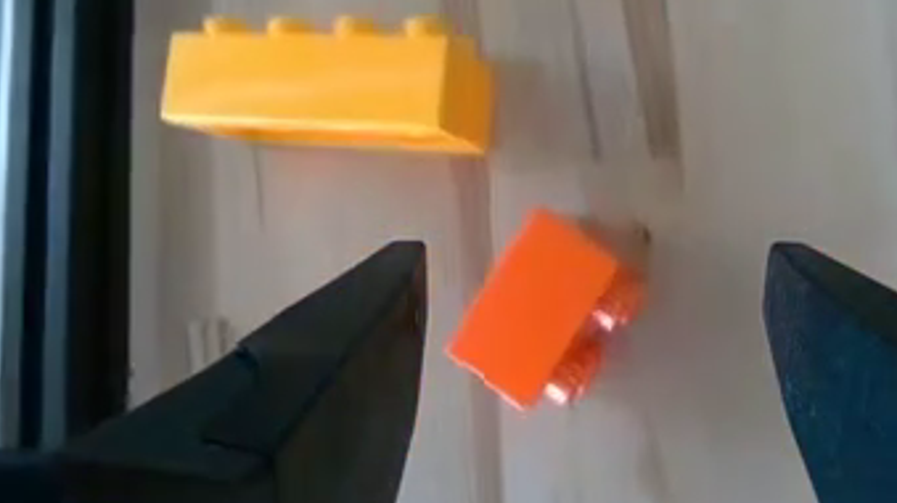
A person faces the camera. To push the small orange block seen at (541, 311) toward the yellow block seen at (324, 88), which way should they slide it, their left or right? right
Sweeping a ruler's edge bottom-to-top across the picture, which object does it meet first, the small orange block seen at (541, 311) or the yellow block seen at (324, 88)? the small orange block
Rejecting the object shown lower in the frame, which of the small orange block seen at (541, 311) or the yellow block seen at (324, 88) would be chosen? the yellow block
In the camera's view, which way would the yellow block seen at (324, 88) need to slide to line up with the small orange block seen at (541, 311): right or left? right
